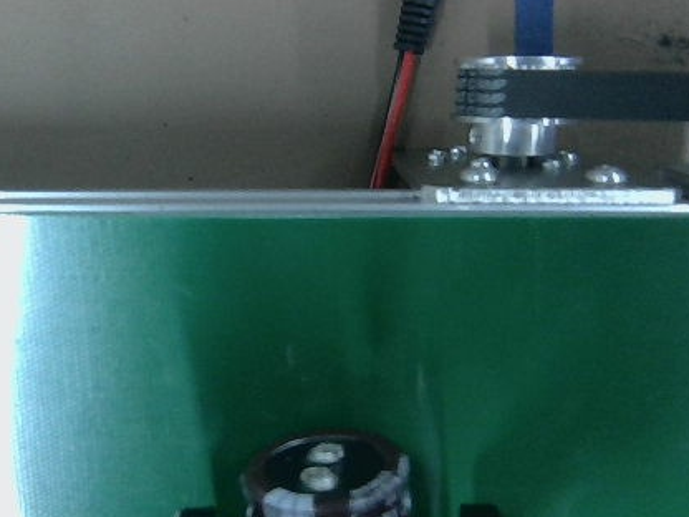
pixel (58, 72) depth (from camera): 19.8 cm
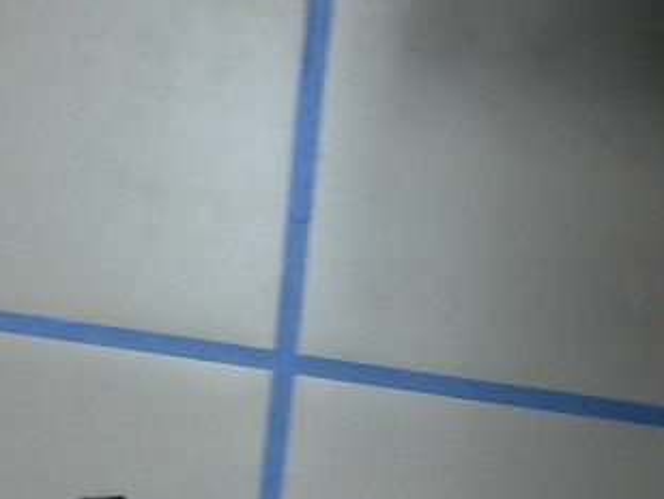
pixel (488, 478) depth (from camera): 44.3 cm
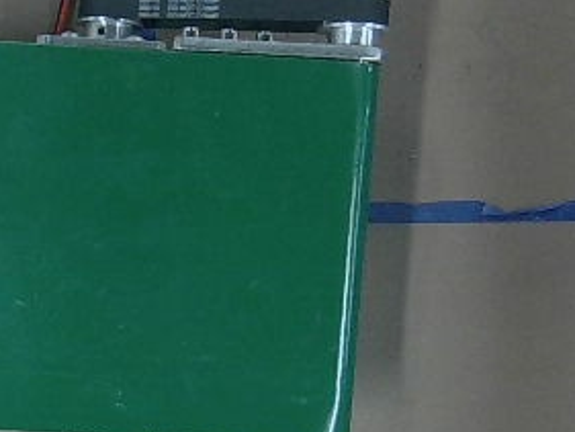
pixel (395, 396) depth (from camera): 44.6 cm
